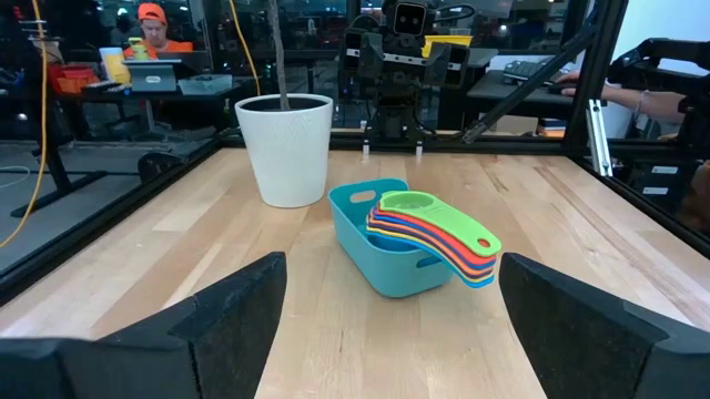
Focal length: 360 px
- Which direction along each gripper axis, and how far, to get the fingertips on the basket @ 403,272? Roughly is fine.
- 0.03m to the right, 0.11m down, 0.19m forward.
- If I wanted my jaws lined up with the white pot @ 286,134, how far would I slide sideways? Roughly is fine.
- 0.10m to the left.
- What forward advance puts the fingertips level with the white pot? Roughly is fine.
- 0.36m.
